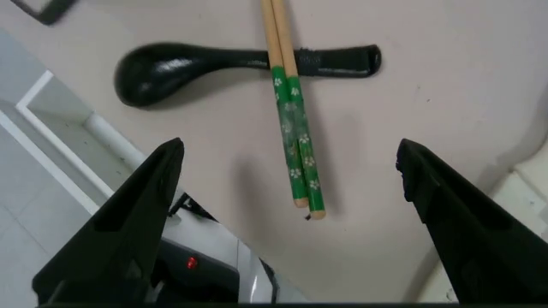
Q1. What's the camera's distance to the black spoon at column 171, row 69? Give it in centimeters.
A1. 16.0

Q2. What's the camera's distance to the point at column 252, row 292? Give it in centimeters.
A2. 67.9

Q3. What's the camera's distance to the point at column 389, row 178? Give it in centimeters.
A3. 15.9

